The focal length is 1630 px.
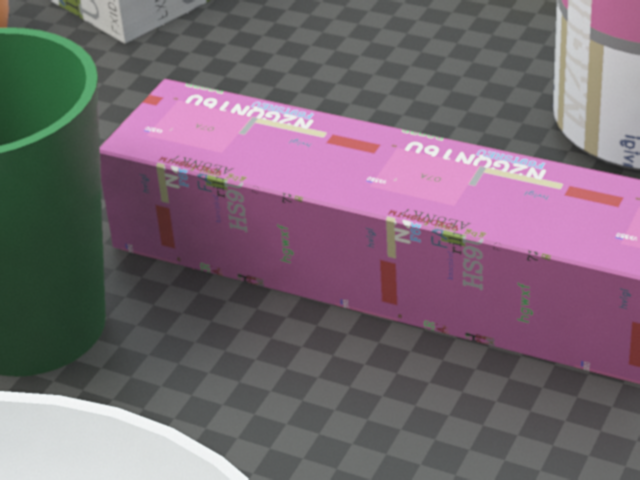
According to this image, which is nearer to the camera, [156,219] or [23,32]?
[23,32]

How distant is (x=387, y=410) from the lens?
0.48 m

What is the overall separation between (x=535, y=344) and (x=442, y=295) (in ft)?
0.10

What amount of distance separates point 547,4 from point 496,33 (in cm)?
3.0

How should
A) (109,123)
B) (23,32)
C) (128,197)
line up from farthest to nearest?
(109,123) → (128,197) → (23,32)

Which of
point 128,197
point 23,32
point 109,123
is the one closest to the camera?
point 23,32

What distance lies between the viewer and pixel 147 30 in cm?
65.1

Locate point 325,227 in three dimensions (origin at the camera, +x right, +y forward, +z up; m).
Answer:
(0.002, 0.495, 0.004)

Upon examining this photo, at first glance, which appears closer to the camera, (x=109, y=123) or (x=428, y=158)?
(x=428, y=158)

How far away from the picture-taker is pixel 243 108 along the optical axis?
532 mm

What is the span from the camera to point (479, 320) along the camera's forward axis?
49.1 cm

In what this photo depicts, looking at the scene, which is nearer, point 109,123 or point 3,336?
point 3,336

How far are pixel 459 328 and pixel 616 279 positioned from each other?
58 mm

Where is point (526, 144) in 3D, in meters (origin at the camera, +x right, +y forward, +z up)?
(0.073, 0.577, 0.034)

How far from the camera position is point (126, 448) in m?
0.41

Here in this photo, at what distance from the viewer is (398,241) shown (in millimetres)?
485

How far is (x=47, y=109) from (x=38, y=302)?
6.0cm

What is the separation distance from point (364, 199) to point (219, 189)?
4.7cm

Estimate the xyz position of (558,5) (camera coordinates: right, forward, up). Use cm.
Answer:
(8.1, 55.5, 8.0)

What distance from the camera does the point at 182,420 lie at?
47.8 cm

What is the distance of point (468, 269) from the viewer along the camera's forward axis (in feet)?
1.57

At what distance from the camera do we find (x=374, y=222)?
1.592 feet
